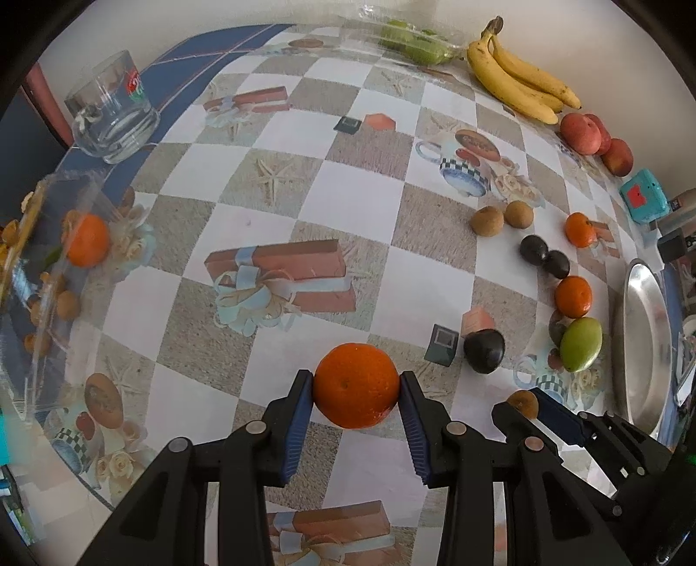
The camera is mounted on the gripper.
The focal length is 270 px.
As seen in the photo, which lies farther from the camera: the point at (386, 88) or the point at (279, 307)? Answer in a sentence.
Measured from the camera, the farther of the point at (386, 88) and the point at (279, 307) is the point at (386, 88).

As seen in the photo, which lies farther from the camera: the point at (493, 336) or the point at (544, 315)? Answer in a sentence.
Measured from the camera, the farther of the point at (493, 336) and the point at (544, 315) is the point at (544, 315).

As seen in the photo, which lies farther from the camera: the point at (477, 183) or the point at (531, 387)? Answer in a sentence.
Measured from the camera, the farther of the point at (477, 183) and the point at (531, 387) is the point at (477, 183).

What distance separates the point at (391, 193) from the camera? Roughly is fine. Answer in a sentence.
The point at (391, 193) has a depth from the camera of 189 mm.

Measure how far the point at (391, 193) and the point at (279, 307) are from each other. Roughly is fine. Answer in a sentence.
The 3D distance between the point at (391, 193) and the point at (279, 307) comes to 118 mm.

